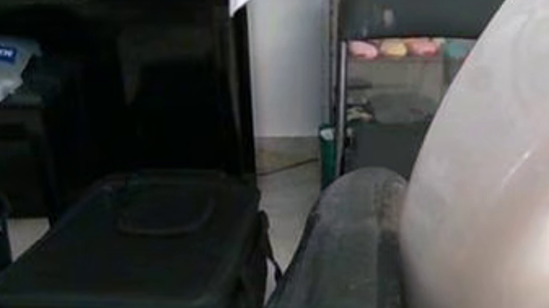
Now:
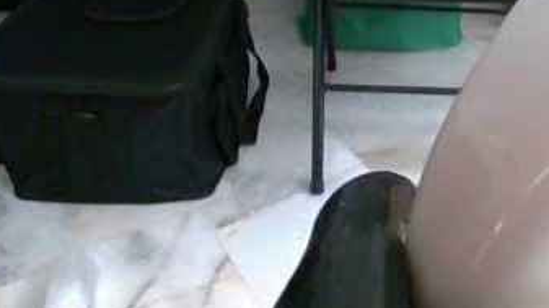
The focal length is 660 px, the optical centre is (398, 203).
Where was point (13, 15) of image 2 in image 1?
[51, 231]
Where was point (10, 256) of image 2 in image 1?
out of view
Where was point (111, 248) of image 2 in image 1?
out of view
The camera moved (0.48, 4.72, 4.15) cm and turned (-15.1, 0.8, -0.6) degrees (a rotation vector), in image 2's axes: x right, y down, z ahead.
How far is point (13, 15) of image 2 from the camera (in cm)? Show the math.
In image 1: (51, 231)
Lens distortion: small
Without the rotation = (51, 231) rotated by (15.1, -0.8, 0.6) degrees = (31, 50)
Disparity in y = 50 - 15 = 35 px
Pixels from centre = 50 - 203 = -153 px
Depth = (focal length · move down - pixels from centre · move ahead) / disparity = (660 · 4.72 - (-153) · 4.15) / 35 = (3115.2 - (-634.95)) / 35 = 3750.15 / 35 = 107.1 cm
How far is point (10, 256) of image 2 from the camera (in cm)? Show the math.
In image 1: out of view, so can't triangulate
Depth ≈ 97.4 cm
